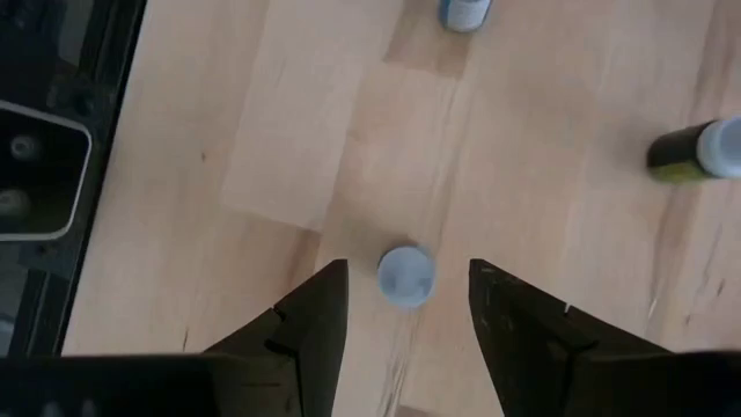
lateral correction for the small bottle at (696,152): Right.
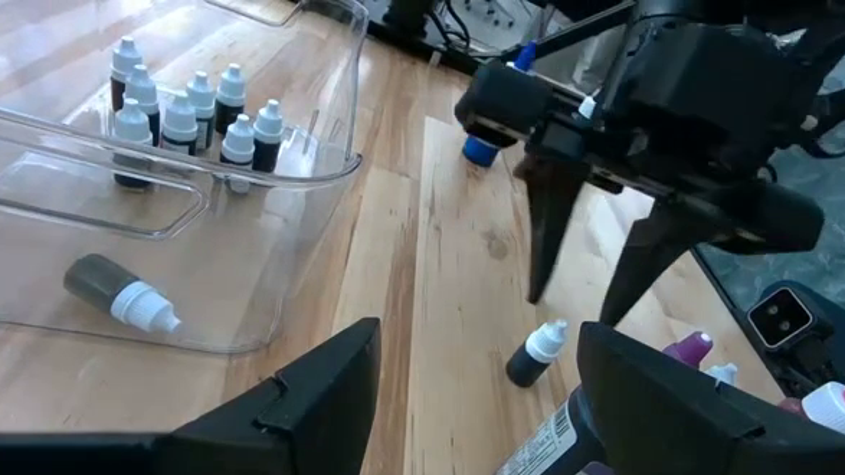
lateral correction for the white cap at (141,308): Left.
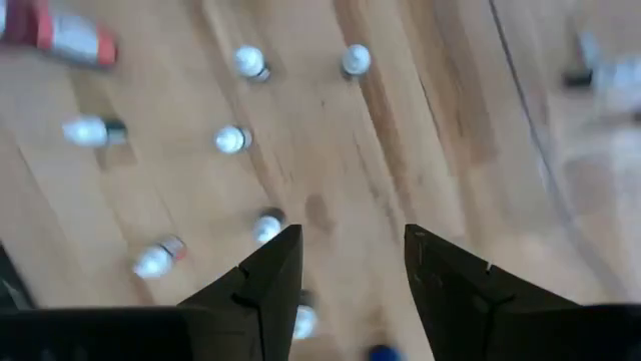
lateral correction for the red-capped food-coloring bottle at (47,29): Left.
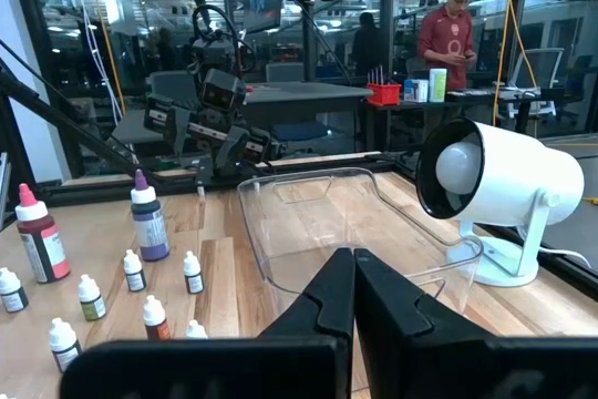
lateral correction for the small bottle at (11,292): Left.
